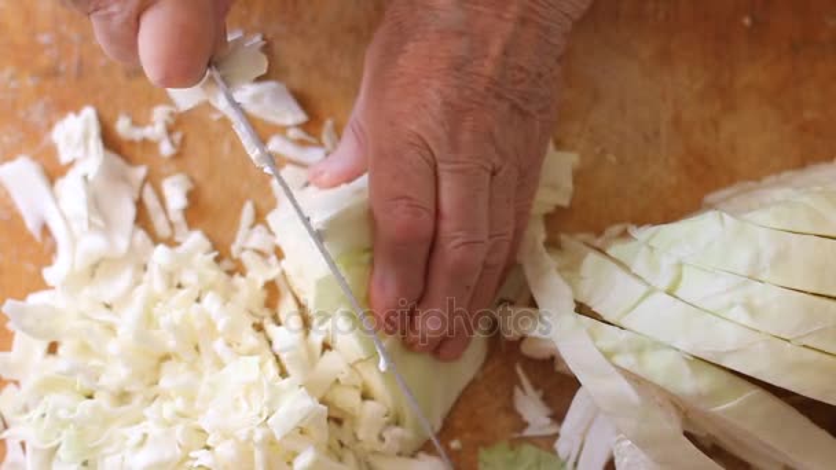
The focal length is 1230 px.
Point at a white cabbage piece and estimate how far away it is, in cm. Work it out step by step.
Position in the image: (337, 314)
Endpoints: (299, 190), (439, 426)
Apparent size = √((439 − 299)² + (426 − 190)²) = 274 px
True size ≈ 11.2 cm
Distance from the camera = focal length × true size / apparent size = 1230 × 11.2 / 274 = 50.3 cm
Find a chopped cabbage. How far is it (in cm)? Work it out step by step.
Position in the image: (153, 129)
Endpoints: (116, 122), (182, 136)
Apparent size = √((182 − 116)² + (136 − 122)²) = 67 px
True size ≈ 3.0 cm
Distance from the camera = focal length × true size / apparent size = 1230 × 3.0 / 67 = 55.1 cm
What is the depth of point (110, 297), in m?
0.521
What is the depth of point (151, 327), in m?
0.513
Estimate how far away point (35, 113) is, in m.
0.544
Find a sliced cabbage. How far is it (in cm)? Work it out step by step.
Position in the image: (270, 102)
Endpoints: (234, 88), (307, 118)
Apparent size = √((307 − 234)² + (118 − 88)²) = 79 px
True size ≈ 3.4 cm
Distance from the camera = focal length × true size / apparent size = 1230 × 3.4 / 79 = 52.9 cm
